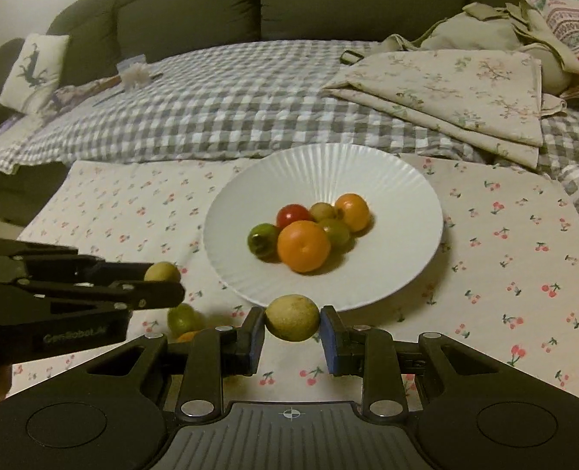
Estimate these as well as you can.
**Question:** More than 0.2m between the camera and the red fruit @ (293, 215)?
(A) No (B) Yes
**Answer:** B

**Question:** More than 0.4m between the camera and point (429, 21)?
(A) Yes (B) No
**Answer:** A

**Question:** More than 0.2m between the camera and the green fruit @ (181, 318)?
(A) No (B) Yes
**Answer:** B

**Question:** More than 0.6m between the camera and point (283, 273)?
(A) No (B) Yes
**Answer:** A

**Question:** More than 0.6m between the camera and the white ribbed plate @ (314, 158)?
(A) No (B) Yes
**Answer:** A

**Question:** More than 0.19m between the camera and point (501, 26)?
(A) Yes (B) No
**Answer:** A

